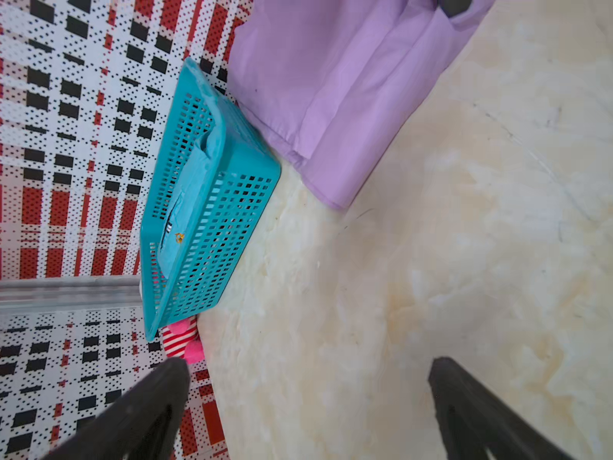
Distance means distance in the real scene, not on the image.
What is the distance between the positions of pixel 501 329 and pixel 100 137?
57.8cm

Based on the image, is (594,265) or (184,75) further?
(184,75)

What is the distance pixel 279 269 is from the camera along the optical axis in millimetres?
339

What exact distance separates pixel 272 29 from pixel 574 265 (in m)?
0.368

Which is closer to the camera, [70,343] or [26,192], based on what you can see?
[26,192]

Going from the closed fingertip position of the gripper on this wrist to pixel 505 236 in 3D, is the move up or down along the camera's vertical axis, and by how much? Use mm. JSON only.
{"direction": "up", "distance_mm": 46}

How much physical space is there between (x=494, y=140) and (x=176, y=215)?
0.387 m

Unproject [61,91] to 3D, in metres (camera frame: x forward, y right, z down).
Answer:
(0.376, -0.363, -0.193)

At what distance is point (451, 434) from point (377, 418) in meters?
0.153

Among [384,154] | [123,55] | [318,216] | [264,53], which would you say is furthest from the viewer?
[123,55]

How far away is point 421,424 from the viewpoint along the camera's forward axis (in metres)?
0.187

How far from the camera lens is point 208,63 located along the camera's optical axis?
0.458m

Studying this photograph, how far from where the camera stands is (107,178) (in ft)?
1.542

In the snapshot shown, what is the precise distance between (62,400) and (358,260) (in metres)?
0.511

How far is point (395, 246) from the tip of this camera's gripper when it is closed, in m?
0.144

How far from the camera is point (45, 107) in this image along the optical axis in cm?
37.6

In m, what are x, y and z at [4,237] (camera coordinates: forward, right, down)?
(0.430, -0.510, 0.011)

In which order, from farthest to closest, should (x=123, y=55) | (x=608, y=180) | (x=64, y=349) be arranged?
(x=64, y=349) → (x=123, y=55) → (x=608, y=180)

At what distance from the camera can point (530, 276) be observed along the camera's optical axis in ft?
0.489

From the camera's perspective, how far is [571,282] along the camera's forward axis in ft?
0.449

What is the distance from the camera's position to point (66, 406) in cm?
40.0

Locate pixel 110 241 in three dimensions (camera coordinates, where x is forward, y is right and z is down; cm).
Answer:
(53.5, -41.0, 2.2)

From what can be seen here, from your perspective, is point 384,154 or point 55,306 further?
point 55,306

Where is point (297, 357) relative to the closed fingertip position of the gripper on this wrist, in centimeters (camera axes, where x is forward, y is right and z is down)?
(19.8, -0.9, 8.5)

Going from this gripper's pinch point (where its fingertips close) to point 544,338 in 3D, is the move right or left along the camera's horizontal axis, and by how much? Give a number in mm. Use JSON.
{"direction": "right", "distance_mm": 131}

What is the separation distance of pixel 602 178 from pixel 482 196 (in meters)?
0.052

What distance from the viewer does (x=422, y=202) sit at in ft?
0.654
